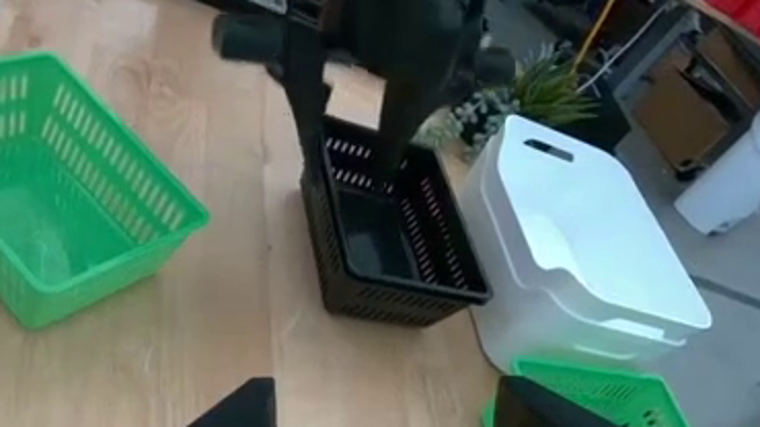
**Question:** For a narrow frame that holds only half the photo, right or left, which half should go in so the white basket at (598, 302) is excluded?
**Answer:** left

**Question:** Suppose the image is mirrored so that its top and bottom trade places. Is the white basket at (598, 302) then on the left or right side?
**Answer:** right

